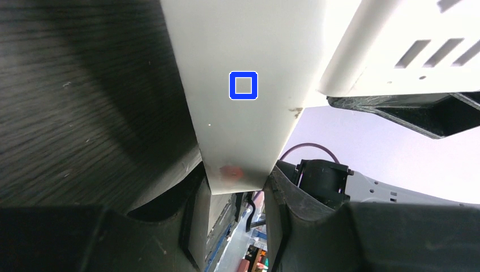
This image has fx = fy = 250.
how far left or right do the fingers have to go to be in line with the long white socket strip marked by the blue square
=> 0.3 centimetres right
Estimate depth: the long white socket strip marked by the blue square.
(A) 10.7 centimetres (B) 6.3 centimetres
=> B
